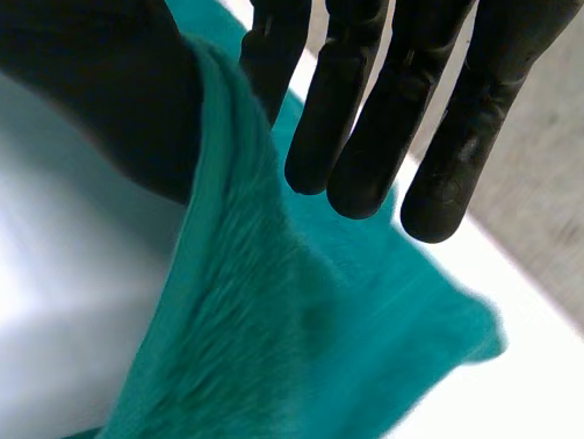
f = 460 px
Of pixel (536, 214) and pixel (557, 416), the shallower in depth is pixel (557, 416).
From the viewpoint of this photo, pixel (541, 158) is 0.555 m away.
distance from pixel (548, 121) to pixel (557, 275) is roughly 0.187 m
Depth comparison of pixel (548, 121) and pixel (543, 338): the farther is pixel (548, 121).
